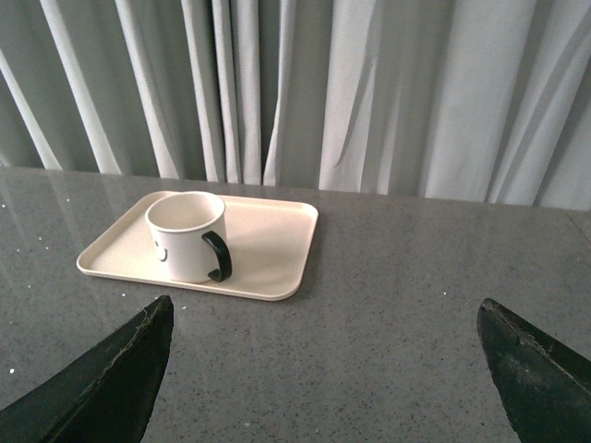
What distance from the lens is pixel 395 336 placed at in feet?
1.29

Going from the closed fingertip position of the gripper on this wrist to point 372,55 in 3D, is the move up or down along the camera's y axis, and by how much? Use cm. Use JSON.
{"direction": "up", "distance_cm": 26.1}

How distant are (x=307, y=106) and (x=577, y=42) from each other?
14.71 inches

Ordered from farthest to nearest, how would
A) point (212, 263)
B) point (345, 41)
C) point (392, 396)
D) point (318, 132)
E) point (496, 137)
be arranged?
point (318, 132) > point (496, 137) > point (345, 41) > point (212, 263) > point (392, 396)

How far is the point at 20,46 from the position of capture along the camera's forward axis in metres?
0.64

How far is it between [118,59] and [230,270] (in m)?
0.47

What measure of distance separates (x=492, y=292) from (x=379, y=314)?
151 millimetres

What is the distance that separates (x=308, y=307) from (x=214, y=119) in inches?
15.25

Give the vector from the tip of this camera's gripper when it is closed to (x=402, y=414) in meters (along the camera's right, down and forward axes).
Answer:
(0.085, 0.144, 0.220)

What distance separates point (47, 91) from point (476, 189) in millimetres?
811

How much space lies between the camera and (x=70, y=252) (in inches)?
20.64

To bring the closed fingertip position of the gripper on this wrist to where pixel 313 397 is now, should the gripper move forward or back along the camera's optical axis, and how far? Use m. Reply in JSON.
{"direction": "forward", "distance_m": 0.235}

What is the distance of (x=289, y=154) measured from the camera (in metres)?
0.67

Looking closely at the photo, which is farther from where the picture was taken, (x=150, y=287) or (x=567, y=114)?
(x=567, y=114)

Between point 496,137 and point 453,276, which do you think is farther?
point 496,137

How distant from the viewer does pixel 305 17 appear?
1.757ft

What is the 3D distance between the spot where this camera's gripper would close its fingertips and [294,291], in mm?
350

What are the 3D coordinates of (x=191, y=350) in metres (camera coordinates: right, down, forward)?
(-0.108, 0.129, 0.380)

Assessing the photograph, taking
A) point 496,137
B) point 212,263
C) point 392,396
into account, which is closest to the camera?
point 392,396

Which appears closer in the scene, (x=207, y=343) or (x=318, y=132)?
(x=207, y=343)

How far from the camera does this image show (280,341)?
389mm

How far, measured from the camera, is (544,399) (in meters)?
0.08

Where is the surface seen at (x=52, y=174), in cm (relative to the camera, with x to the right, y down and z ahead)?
(-50.3, -10.5, 75.3)

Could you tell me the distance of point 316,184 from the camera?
694mm

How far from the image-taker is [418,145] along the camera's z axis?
0.62 meters

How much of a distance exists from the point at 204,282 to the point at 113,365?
15.98 inches

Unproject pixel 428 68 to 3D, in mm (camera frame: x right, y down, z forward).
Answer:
(198, -236, 549)
